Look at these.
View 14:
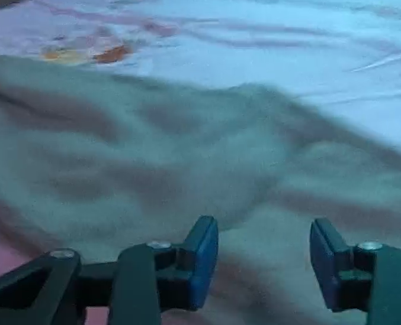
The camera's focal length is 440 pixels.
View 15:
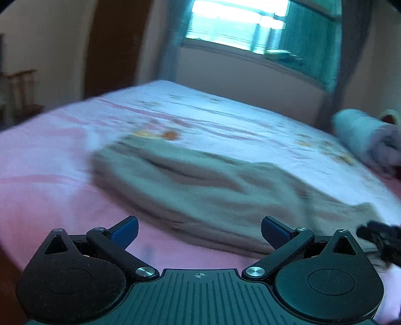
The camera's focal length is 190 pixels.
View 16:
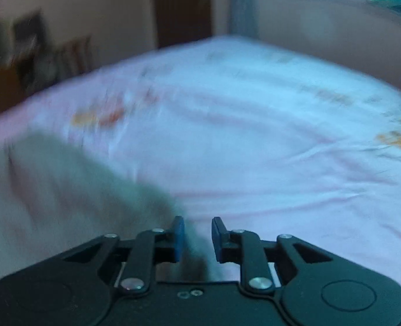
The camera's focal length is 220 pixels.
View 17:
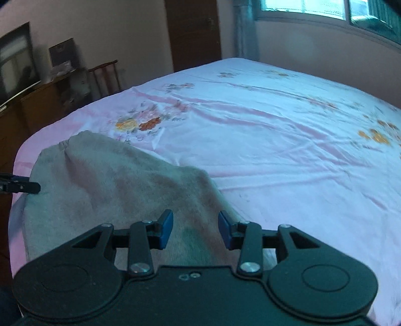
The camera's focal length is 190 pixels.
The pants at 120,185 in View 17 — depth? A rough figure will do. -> 24 centimeters
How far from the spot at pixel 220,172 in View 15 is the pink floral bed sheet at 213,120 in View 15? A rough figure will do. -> 43 centimeters
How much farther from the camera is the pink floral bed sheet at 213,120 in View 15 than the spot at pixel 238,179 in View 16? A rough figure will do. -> 45 centimeters
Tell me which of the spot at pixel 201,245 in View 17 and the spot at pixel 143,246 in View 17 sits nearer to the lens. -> the spot at pixel 143,246 in View 17
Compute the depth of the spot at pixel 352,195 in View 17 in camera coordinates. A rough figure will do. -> 23 centimeters
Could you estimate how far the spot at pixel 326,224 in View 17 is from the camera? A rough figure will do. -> 20 centimeters
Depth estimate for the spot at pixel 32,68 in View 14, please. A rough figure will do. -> 46 centimeters
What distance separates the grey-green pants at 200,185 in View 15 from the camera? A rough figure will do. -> 32 centimeters
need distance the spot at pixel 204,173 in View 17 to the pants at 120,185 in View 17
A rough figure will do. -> 12 centimeters
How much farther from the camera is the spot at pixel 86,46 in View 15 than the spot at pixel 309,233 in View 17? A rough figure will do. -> 135 centimeters
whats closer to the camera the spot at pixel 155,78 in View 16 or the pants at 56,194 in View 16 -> the pants at 56,194 in View 16
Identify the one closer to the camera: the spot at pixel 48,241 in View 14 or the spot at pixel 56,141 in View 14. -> the spot at pixel 48,241 in View 14
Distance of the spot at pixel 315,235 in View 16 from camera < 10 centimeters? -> no
